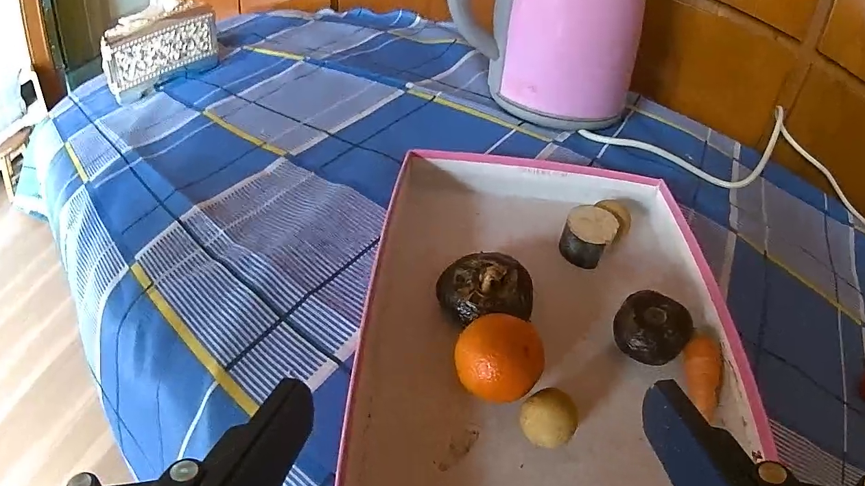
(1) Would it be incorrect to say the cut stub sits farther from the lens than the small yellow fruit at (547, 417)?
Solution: no
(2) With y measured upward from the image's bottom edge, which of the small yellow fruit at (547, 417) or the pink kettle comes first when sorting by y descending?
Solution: the pink kettle
